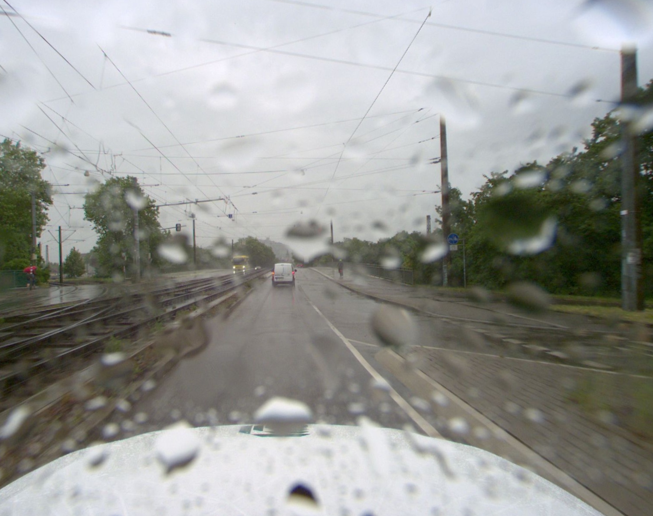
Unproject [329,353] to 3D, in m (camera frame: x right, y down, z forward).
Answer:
(0.00, 1.67, 7.50)

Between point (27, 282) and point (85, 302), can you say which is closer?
point (85, 302)

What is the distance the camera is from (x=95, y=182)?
57.0 metres

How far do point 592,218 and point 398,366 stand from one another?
1677 centimetres

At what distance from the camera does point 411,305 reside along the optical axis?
15273 mm

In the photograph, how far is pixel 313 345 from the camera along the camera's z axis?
8204 mm

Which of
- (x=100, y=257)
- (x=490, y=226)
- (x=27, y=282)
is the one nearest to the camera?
(x=490, y=226)

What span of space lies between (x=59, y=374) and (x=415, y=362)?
16.8 feet

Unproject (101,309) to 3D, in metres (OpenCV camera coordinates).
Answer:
(-8.29, 1.87, 14.42)

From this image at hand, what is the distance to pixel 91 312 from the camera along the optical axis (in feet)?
44.5

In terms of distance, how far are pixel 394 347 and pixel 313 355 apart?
1.35 meters

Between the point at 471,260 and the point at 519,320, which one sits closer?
the point at 519,320

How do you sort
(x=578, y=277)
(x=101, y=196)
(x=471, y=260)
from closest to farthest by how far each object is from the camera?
(x=578, y=277), (x=471, y=260), (x=101, y=196)

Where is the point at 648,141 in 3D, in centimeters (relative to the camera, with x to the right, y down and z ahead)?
(1460, -528, 2183)

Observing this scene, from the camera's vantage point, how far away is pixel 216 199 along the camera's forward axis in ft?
116

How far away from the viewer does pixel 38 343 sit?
7.27m

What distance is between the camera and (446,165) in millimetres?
26563

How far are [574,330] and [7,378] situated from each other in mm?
6322

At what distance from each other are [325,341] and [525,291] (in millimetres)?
15362

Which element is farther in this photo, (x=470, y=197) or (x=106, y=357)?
(x=470, y=197)

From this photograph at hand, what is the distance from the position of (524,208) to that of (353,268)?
40.1 m

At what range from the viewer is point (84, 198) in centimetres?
5347

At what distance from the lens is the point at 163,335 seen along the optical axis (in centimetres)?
786
